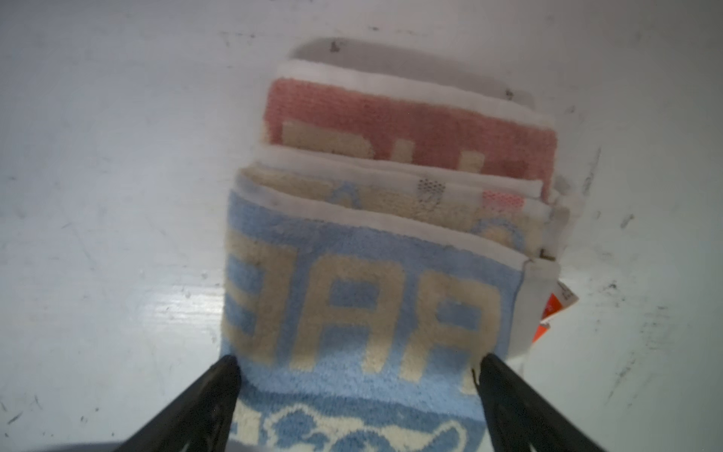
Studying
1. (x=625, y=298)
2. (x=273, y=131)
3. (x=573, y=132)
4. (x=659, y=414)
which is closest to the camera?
(x=273, y=131)

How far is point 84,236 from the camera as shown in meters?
0.11

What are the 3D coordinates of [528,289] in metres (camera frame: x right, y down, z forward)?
(0.067, 0.025, 0.100)

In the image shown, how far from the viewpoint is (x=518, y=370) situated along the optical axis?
0.478ft

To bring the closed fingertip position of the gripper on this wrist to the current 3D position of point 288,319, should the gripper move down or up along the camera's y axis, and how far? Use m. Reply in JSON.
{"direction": "up", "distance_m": 0.019}

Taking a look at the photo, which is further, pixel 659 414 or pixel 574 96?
pixel 659 414

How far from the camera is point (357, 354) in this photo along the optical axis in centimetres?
9.3

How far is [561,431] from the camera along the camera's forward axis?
6.1 centimetres

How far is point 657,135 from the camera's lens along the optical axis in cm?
11.9

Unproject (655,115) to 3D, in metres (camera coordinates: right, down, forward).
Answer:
(0.137, -0.046, 0.117)

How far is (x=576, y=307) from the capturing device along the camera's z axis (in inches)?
5.50

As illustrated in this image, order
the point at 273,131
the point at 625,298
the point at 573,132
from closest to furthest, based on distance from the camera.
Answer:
the point at 273,131, the point at 573,132, the point at 625,298

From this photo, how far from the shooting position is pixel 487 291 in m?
0.10

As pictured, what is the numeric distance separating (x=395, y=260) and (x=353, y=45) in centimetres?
8.0

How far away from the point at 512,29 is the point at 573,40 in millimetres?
28

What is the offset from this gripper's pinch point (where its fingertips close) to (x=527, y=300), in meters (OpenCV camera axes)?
(0.067, -0.022, 0.006)

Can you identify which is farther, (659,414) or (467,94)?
(659,414)

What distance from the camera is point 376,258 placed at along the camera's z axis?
0.09m

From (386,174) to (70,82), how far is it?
12.3cm

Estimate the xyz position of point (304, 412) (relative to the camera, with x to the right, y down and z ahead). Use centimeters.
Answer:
(-2.1, 6.8, 9.7)

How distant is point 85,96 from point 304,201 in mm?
96

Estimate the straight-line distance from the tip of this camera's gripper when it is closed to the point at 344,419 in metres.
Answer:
0.02

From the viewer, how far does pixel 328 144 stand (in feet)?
0.31

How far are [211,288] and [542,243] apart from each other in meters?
0.15

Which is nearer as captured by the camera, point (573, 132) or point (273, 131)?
point (273, 131)

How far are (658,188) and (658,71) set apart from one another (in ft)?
0.17

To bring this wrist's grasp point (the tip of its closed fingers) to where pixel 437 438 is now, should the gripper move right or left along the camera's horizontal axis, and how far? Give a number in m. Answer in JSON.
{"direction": "right", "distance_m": 0.032}
